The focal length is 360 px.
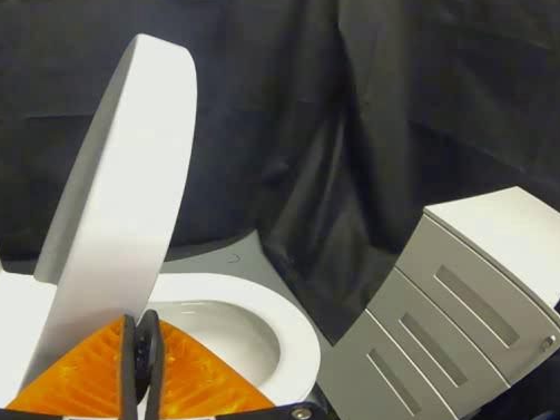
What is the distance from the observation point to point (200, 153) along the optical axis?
1.197m

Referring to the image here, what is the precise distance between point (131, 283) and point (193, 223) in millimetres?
1268

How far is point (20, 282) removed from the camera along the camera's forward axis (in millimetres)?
459

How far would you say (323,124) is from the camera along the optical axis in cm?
134.4

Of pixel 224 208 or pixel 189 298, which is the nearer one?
pixel 189 298

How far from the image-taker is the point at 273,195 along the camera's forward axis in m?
1.509

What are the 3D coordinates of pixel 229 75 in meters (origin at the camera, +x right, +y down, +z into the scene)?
(-0.147, -0.511, 1.114)

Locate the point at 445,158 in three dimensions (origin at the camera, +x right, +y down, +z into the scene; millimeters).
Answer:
(514, -144, 981)

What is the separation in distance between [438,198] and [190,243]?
0.960 m

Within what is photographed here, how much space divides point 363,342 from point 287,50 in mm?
1083

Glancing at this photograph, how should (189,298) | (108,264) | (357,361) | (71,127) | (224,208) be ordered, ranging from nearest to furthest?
(108,264)
(189,298)
(357,361)
(71,127)
(224,208)

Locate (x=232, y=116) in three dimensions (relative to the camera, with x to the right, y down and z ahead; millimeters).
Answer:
(-156, -366, 1191)

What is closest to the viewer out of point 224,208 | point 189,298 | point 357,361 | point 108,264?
point 108,264

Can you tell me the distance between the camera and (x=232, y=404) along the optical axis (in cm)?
9.1

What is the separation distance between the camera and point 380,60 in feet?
3.531

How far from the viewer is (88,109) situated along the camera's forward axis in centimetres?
89.4

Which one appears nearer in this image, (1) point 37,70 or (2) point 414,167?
(1) point 37,70

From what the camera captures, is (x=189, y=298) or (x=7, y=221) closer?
(x=189, y=298)

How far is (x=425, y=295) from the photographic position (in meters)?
0.569

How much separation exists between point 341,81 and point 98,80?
85.8 centimetres

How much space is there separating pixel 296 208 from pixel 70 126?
3.020ft

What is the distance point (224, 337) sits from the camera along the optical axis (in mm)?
558

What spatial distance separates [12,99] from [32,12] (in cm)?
29.7
